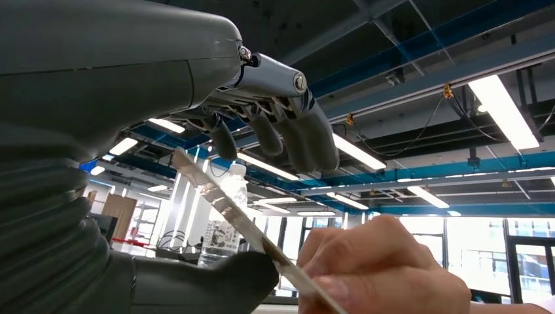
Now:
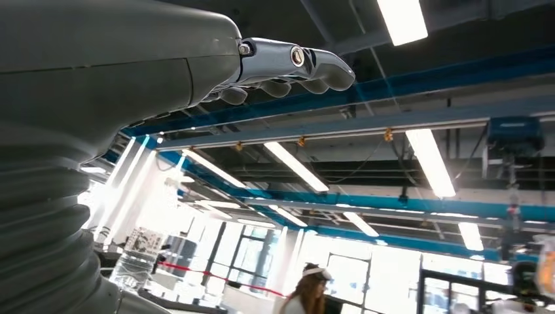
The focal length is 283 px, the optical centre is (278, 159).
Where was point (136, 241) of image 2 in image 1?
[213, 236]
